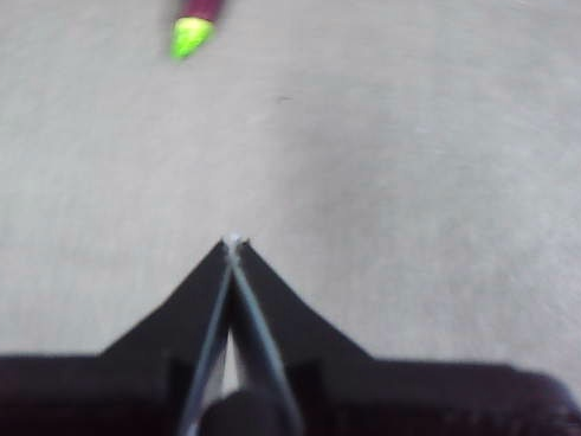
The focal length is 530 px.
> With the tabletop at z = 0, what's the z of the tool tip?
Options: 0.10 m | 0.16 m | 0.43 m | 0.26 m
0.26 m
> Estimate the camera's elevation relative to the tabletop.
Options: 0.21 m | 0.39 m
0.39 m
